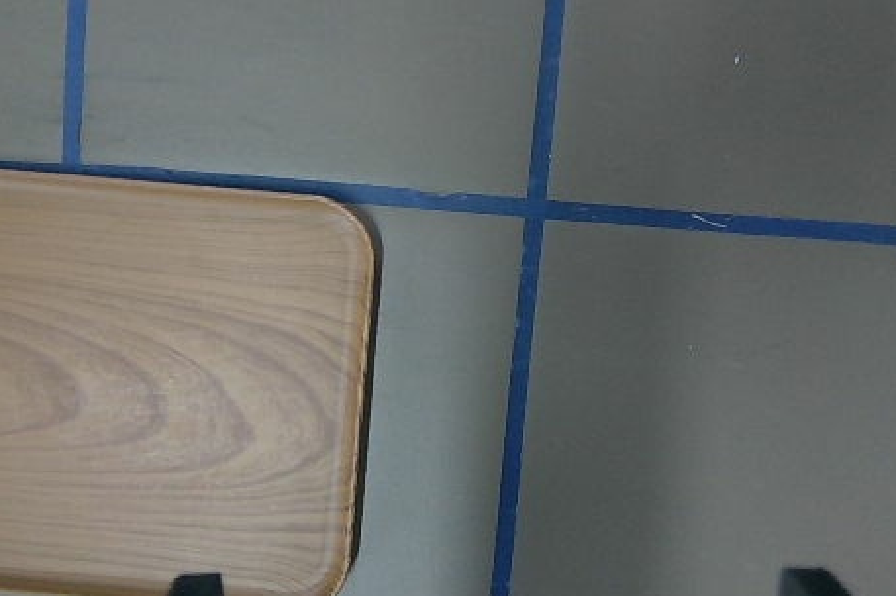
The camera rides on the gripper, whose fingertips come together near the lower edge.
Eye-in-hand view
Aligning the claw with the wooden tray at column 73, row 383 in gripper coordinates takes 8.0 in left and 1.6 in down.
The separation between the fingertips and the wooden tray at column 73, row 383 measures 15.0 in.
